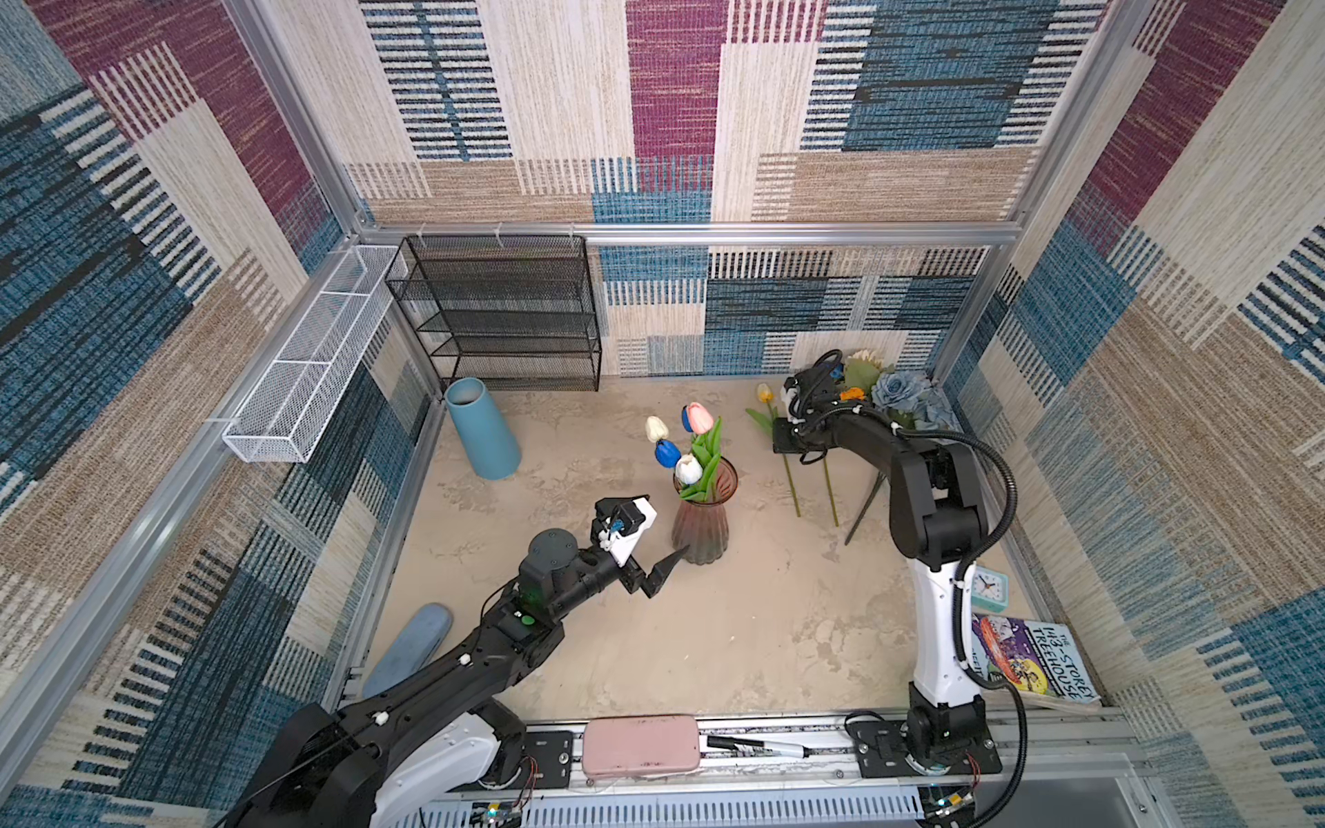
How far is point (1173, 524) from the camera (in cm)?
69.6
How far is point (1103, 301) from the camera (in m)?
0.81
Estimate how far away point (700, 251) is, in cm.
103.6
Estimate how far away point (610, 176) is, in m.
0.90
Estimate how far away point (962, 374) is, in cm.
120.7
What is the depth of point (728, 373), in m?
1.28
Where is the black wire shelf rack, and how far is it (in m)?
(519, 312), 1.132 m
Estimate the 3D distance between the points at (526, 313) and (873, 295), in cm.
75.2
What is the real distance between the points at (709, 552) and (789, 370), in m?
0.57
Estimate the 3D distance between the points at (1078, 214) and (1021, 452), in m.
0.42
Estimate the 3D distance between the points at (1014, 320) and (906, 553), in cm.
64.7
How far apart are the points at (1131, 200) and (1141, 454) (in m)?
0.36
